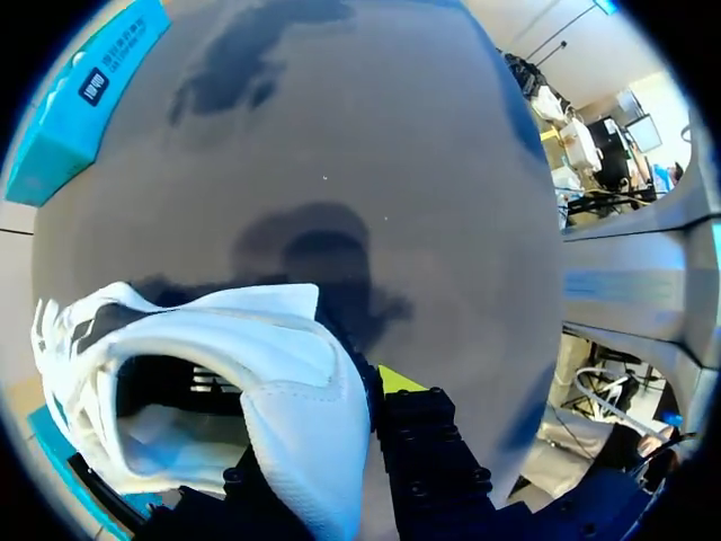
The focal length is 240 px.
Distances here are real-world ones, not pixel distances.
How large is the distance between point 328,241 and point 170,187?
16.8 centimetres

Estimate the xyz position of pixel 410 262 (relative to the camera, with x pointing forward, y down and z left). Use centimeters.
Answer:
(19.7, -1.2, -4.4)

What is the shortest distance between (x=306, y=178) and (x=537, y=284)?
0.891 feet

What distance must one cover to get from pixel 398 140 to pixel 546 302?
0.832 ft

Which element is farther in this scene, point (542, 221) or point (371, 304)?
point (542, 221)

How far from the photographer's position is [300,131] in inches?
7.15

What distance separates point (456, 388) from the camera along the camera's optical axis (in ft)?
0.680

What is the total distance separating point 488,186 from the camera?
209 millimetres

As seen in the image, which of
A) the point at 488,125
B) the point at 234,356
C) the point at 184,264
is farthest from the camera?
the point at 488,125

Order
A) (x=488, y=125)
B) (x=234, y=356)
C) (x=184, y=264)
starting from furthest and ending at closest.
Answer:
(x=488, y=125) > (x=184, y=264) > (x=234, y=356)

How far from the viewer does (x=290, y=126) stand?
18.0 cm

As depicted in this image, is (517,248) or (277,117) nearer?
(277,117)

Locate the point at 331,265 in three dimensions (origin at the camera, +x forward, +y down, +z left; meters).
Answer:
(0.188, -0.008, 0.021)

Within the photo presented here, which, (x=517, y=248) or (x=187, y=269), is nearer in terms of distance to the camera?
(x=187, y=269)

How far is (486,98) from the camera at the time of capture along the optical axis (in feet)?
0.692

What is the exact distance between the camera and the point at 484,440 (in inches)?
8.55

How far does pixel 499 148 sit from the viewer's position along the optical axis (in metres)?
0.212

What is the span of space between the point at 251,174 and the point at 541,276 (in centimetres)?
32.4

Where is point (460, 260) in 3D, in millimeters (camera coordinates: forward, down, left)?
(204, -14, -93)

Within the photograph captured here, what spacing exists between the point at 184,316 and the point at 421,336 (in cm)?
18.1

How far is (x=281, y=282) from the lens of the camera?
18.2 cm

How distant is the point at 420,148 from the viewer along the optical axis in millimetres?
198

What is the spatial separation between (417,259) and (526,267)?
0.139 m
